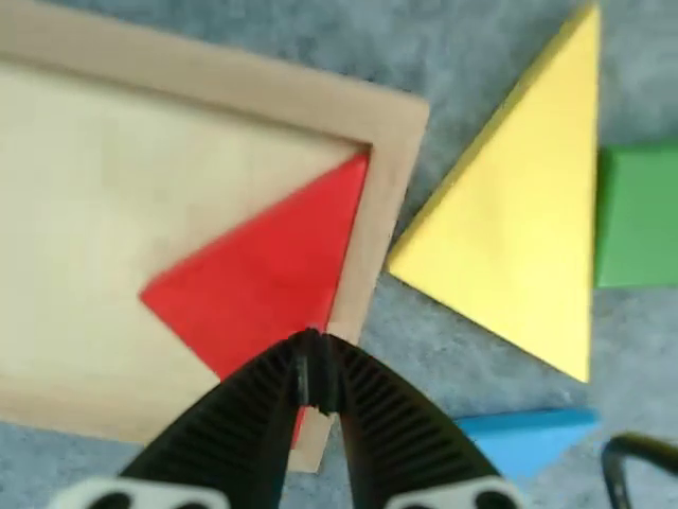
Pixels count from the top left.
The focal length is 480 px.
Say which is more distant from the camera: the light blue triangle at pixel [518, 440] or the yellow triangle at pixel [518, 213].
the light blue triangle
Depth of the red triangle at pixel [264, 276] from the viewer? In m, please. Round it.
0.12 meters
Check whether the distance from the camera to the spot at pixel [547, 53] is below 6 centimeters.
no
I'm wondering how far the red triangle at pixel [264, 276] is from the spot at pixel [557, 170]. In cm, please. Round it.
7 centimeters
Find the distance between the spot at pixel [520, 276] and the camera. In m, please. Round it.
0.12 meters
